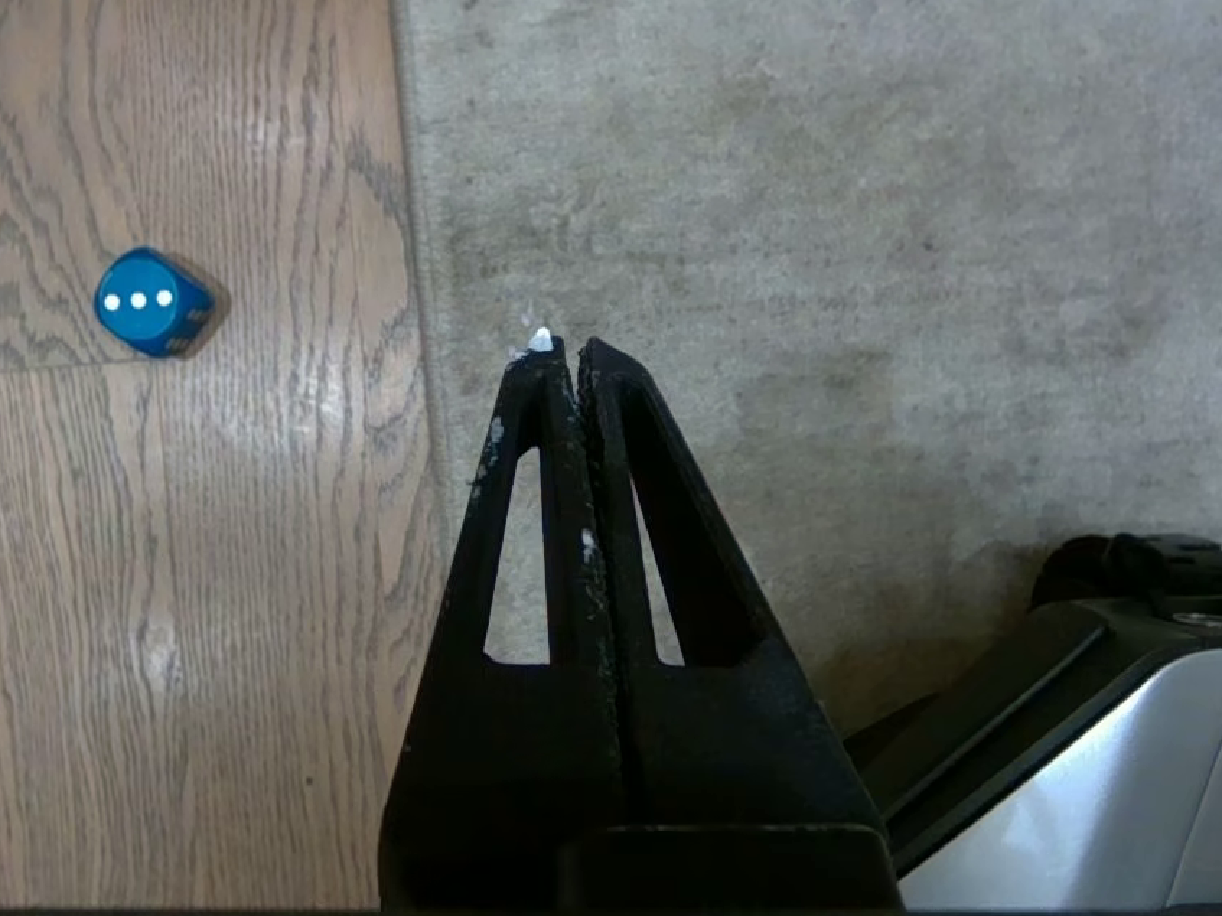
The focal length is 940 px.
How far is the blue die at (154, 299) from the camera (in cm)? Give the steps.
Physical span: about 5.0 cm
Endpoints: (125, 341), (178, 267)
Span in pixels = sqrt((178 - 125)^2 + (341 - 267)^2) = 91 px
Distance from the camera = focal length * physical span / span in pixels = 940 * 5.0 / 91 = 51.6 cm
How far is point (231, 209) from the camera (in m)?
0.567
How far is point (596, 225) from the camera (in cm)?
56.0
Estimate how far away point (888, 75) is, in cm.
55.7
